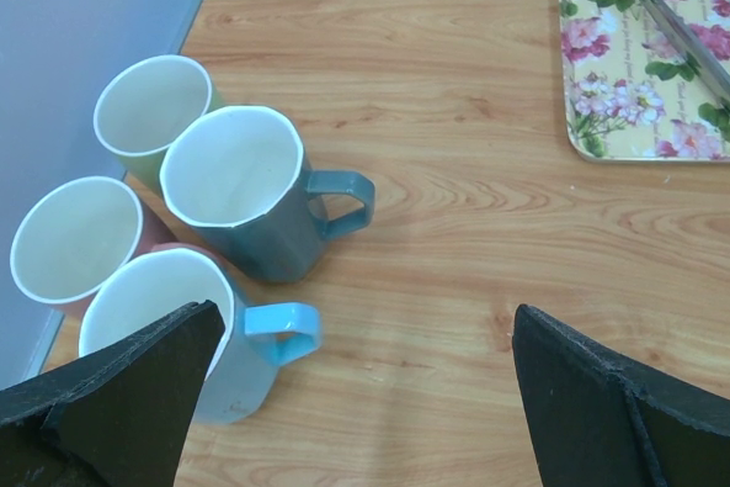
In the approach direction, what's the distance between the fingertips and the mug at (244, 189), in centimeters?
17.6 cm forward.
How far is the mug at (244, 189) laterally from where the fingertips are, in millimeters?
79 mm to the left, roughly.
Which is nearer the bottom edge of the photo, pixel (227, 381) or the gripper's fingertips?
Pixel (227, 381) is nearer the bottom of the photo than the gripper's fingertips.
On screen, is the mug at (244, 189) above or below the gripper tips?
In the picture, the mug at (244, 189) is above the gripper tips.
